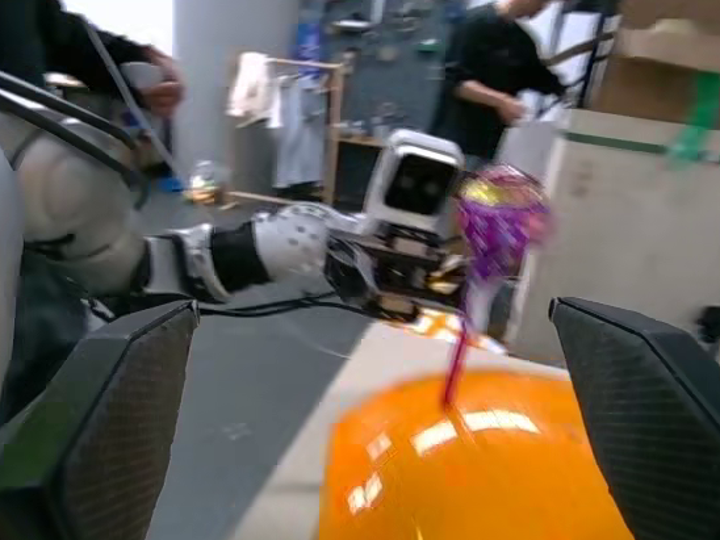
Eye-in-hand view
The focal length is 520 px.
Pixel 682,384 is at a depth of 67 mm.
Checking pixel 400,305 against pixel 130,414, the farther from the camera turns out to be pixel 400,305.
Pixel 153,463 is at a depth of 75 mm.
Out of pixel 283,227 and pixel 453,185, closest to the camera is pixel 453,185.
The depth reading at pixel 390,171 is 318 mm.
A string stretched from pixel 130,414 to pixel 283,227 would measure 323 mm.
